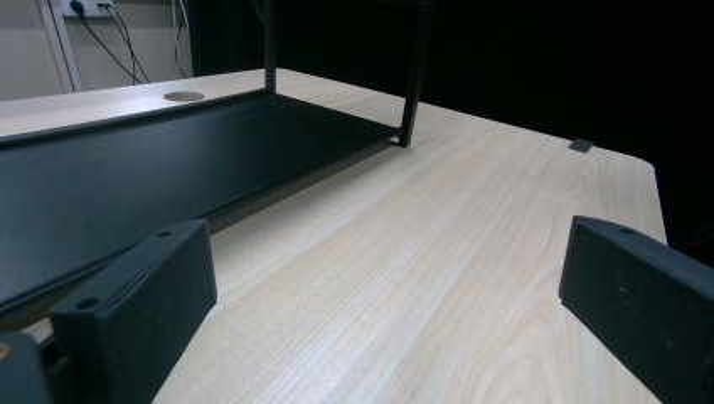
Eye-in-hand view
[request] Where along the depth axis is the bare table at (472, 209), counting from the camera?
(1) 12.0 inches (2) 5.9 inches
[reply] 1
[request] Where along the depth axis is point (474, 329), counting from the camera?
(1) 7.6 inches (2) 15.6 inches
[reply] 1
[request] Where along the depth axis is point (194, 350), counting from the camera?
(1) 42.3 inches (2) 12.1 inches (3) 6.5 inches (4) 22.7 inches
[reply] 3
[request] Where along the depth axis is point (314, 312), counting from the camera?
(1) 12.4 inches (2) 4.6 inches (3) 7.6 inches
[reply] 3
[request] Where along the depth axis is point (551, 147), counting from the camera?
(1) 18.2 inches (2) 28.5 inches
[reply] 1
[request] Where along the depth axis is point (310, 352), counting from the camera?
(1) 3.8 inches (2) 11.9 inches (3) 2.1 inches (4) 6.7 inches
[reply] 4
